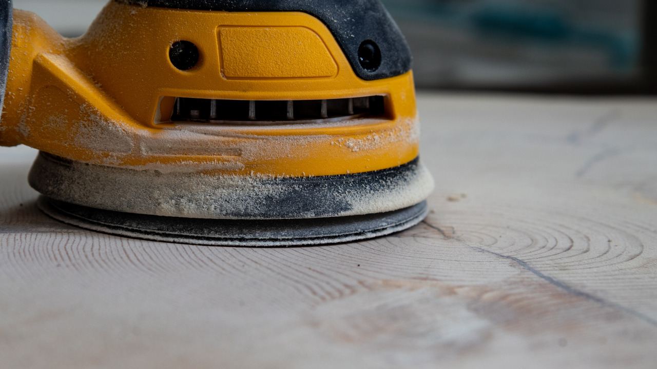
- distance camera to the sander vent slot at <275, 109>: 0.30 metres
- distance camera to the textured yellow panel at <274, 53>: 0.28 metres
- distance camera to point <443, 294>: 0.26 metres
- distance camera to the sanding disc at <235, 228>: 0.29 metres
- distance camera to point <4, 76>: 0.28 metres
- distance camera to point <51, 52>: 0.29 metres
